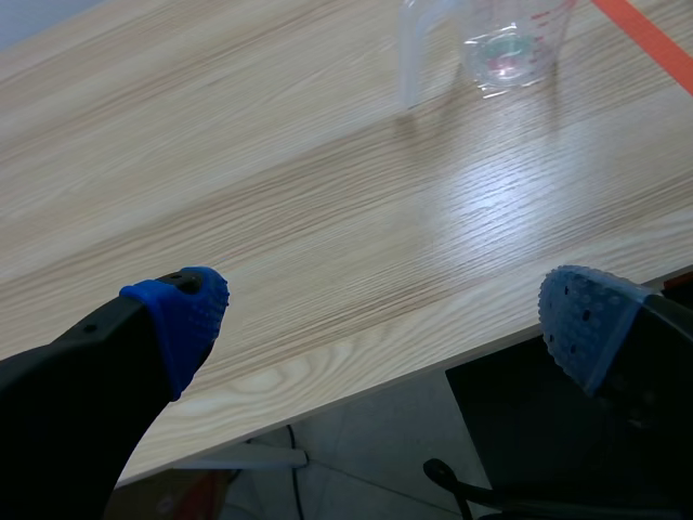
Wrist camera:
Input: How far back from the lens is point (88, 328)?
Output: 0.079 m
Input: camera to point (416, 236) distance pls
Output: 0.302 m
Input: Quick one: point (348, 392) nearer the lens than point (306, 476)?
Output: yes
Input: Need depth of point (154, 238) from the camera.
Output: 0.364 m
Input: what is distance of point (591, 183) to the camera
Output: 0.284 m
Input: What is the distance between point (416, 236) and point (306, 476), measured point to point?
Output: 0.819 m
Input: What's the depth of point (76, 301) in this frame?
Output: 0.358 m
